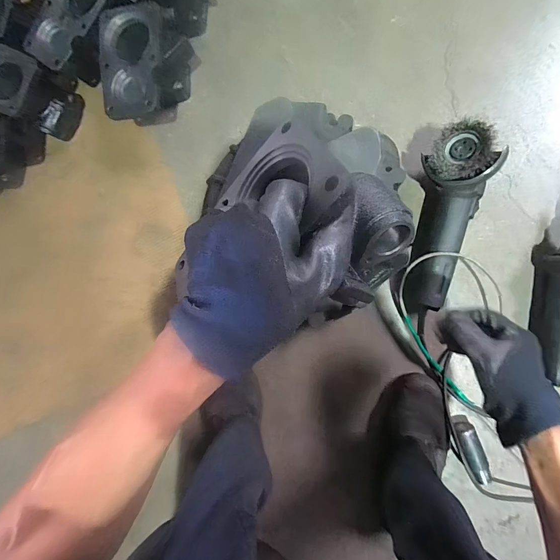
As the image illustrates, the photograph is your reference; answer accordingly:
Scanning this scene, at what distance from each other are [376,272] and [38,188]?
729mm

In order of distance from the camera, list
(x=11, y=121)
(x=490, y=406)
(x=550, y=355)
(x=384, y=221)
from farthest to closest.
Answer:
(x=11, y=121) > (x=550, y=355) > (x=490, y=406) > (x=384, y=221)

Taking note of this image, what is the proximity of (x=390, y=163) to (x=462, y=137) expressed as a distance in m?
0.103

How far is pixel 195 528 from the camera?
303mm

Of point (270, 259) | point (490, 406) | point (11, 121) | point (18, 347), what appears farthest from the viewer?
point (18, 347)

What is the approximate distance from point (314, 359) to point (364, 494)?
0.811 ft

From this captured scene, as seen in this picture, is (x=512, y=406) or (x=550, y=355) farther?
(x=550, y=355)

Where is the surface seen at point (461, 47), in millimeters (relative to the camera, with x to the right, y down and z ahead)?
(321, -411, 527)

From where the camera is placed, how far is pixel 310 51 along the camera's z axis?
574 mm

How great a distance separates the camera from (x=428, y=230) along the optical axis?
51.9 centimetres

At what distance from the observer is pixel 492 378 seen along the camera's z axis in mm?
322

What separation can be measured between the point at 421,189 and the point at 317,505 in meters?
0.605

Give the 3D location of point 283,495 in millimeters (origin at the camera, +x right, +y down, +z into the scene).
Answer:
(6, 397, 585)

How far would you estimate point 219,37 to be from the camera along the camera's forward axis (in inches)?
23.31

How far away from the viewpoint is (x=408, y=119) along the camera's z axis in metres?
0.547

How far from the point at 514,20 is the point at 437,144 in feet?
0.985

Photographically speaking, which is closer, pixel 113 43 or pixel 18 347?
pixel 113 43

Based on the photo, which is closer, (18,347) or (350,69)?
(350,69)

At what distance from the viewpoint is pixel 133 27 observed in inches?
19.41

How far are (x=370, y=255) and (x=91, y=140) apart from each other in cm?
68.4

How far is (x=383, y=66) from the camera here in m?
0.545

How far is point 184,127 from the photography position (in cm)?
60.9

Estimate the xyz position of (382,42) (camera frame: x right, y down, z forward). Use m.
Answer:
(0.186, -0.434, 0.543)
